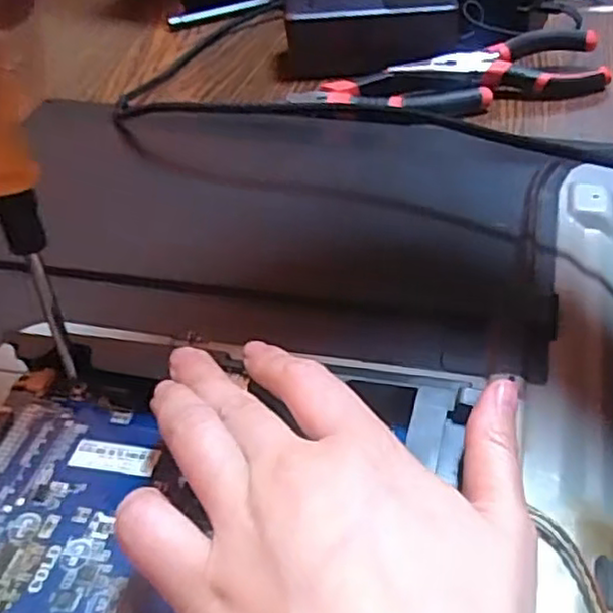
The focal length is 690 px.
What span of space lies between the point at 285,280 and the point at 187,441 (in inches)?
5.33

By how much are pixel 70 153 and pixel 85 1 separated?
327 mm

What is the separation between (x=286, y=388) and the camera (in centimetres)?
21.4

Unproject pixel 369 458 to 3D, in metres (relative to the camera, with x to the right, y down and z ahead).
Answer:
(0.017, 0.040, 0.182)

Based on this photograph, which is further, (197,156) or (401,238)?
(197,156)

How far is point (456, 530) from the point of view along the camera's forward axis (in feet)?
0.55

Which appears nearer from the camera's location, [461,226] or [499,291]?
[499,291]

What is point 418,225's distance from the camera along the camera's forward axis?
0.34 m

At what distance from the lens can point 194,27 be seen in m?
0.59

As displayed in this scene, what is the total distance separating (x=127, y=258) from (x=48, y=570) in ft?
0.49

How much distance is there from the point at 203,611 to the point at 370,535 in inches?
1.79

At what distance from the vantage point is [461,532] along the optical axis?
0.550 ft

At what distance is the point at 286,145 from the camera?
15.54 inches

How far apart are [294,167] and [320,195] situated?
0.03 m

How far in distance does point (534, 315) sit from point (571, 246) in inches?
2.17

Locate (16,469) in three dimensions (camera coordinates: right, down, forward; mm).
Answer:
(-96, 55, 255)

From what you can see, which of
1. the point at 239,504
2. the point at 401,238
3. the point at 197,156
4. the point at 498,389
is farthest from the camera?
the point at 197,156

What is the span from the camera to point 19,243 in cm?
24.0

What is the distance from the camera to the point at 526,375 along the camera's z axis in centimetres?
26.6

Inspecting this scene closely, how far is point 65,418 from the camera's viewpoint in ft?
0.88

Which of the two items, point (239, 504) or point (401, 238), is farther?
point (401, 238)

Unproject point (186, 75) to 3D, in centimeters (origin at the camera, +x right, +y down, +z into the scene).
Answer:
(-8.8, -17.3, 52.9)

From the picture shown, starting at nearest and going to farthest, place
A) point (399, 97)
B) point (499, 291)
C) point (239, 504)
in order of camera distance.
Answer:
point (239, 504) → point (499, 291) → point (399, 97)
